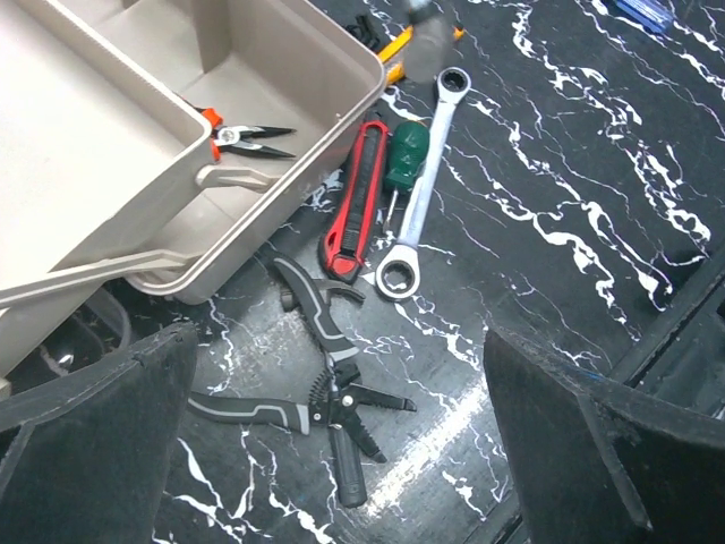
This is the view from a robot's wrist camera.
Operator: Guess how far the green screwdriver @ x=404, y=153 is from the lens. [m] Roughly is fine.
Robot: 0.41
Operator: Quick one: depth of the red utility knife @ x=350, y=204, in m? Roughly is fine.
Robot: 0.40
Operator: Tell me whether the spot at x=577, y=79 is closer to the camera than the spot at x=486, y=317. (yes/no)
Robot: no
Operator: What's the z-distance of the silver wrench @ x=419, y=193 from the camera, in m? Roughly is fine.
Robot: 0.42
